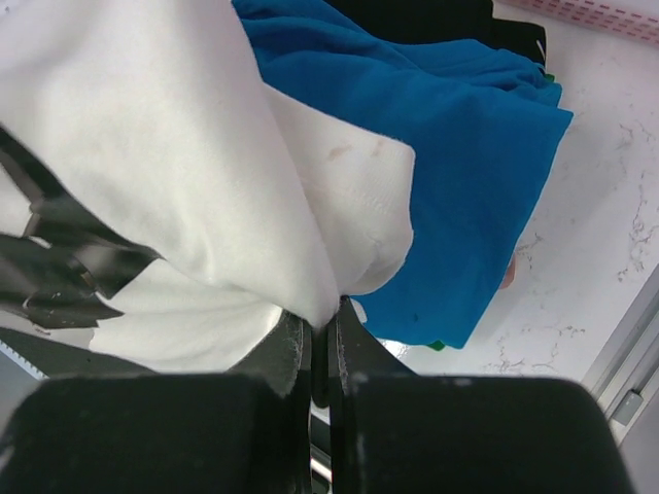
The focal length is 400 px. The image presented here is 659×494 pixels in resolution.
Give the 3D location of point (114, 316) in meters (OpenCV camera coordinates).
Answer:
(-0.082, 0.026, 0.154)

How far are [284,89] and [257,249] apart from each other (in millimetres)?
181

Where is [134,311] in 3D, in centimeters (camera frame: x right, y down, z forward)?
(-7.2, 2.4, 15.0)

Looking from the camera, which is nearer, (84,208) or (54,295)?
(84,208)

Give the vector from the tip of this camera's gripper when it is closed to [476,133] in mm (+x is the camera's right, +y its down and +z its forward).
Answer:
(92, -90, 93)

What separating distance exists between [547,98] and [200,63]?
21.6 centimetres

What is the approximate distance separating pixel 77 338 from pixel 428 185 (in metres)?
0.212

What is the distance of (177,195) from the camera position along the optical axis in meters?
0.112

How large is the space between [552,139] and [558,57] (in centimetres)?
16.7

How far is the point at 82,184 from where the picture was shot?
0.118 meters

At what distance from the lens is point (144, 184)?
0.115 meters

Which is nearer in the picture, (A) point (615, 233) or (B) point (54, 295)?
(B) point (54, 295)

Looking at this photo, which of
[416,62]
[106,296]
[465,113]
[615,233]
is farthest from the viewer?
[615,233]

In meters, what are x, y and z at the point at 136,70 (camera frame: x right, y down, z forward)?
(-0.051, -0.048, 0.107)

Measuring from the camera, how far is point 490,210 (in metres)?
0.266

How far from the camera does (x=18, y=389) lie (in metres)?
0.496

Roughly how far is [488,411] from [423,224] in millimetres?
250

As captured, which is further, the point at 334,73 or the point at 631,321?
the point at 631,321

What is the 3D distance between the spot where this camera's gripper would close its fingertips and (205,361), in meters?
0.050

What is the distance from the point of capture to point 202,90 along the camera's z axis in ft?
0.338

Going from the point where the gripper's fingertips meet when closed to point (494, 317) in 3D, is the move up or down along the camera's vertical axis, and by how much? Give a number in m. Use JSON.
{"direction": "down", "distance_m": 0.041}

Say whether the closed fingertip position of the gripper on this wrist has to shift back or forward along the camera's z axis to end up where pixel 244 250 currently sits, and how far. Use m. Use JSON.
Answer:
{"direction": "back", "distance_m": 0.041}

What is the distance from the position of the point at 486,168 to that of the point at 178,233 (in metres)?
0.202

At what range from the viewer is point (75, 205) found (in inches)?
4.95

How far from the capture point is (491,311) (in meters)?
0.357

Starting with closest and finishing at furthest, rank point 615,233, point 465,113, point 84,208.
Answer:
point 84,208 < point 465,113 < point 615,233

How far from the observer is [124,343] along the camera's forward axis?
0.525ft
